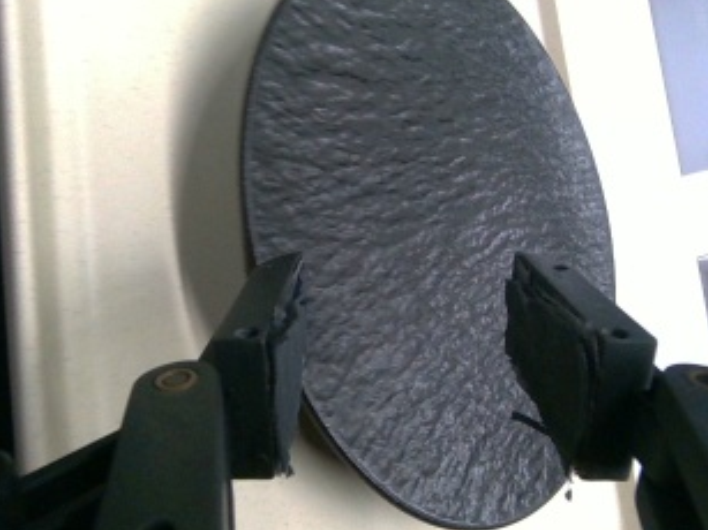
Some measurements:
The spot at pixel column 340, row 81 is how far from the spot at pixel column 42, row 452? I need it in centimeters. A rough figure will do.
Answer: 12 cm
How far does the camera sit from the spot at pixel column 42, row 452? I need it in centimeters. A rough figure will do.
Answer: 10 cm
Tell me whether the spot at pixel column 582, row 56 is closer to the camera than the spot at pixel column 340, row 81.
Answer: no
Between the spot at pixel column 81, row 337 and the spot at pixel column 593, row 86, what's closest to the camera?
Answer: the spot at pixel column 81, row 337
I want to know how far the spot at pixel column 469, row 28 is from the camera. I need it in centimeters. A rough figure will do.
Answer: 21 cm
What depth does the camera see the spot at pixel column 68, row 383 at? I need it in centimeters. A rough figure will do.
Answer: 11 cm
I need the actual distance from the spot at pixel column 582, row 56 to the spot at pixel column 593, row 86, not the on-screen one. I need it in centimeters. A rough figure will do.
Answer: 2 cm
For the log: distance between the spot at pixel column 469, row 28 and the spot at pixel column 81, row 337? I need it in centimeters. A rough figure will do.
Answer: 18 cm
